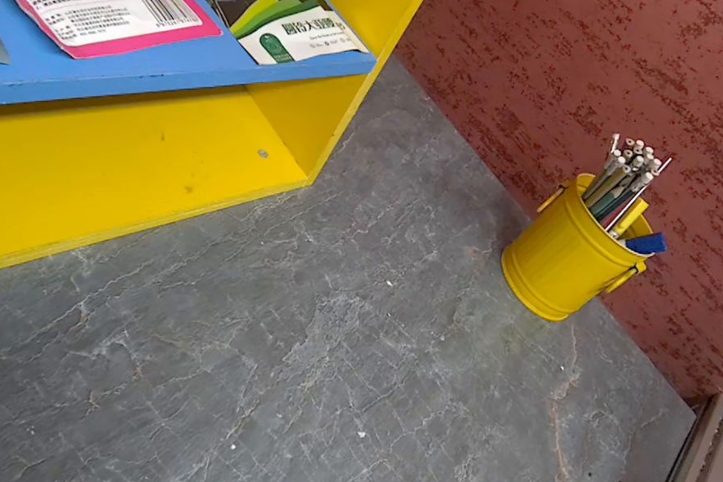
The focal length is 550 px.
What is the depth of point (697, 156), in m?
0.604
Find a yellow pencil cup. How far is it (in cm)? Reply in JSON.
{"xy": [566, 255], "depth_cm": 52.7}
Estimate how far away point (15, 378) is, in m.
0.309
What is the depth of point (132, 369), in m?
0.343
